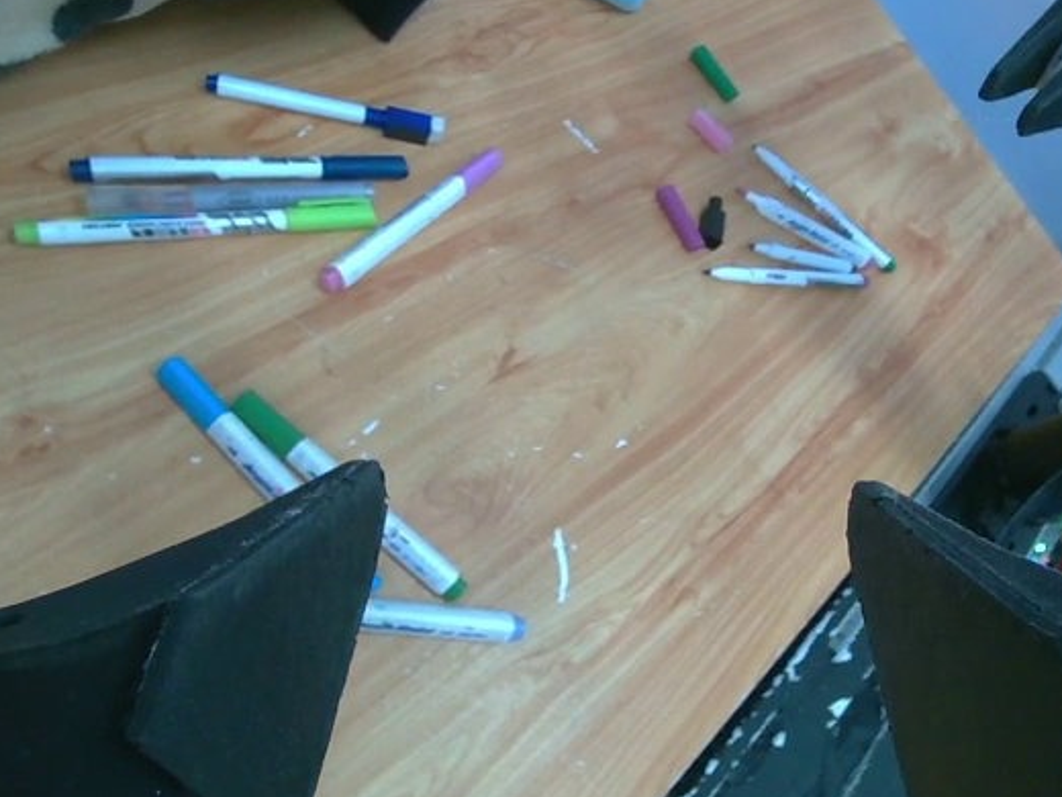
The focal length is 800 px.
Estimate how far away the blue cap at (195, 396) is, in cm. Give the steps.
Real span ~ 3.1 cm
Edges: (164, 362), (216, 420)
Apparent span = sqrt((216 - 164)**2 + (420 - 362)**2) = 78 px
Depth = focal length * real span / apparent span = 800 * 3.1 / 78 = 31.8 cm
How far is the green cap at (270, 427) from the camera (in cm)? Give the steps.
Real span ~ 3.1 cm
Edges: (238, 396), (293, 448)
Apparent span = sqrt((293 - 238)**2 + (448 - 396)**2) = 76 px
Depth = focal length * real span / apparent span = 800 * 3.1 / 76 = 32.6 cm
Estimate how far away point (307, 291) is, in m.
0.36
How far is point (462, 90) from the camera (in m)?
0.44
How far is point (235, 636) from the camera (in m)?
0.09
